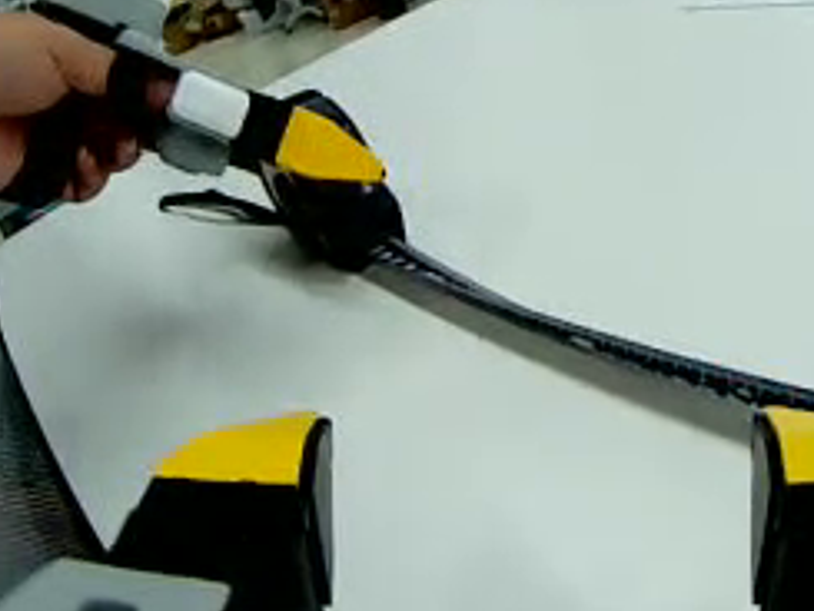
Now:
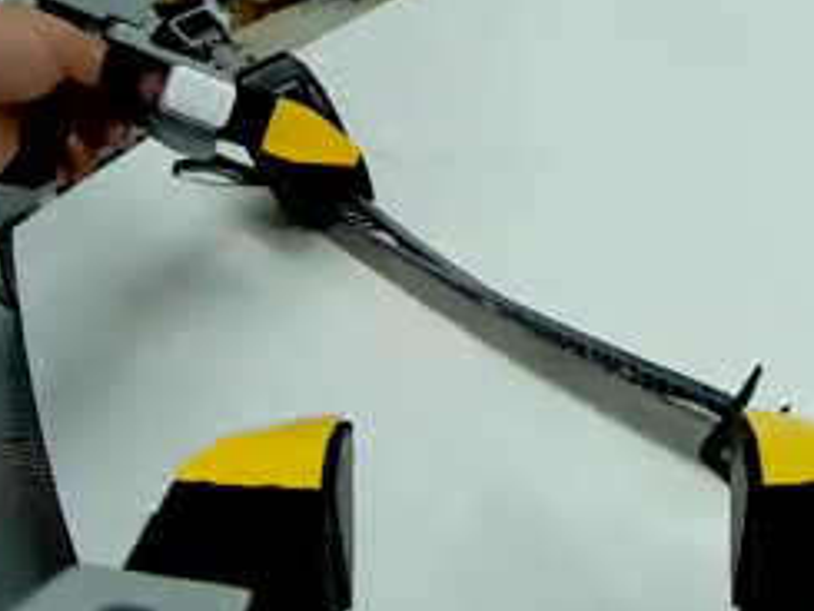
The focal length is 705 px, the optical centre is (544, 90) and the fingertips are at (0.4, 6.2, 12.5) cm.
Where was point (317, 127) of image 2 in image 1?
[336, 139]
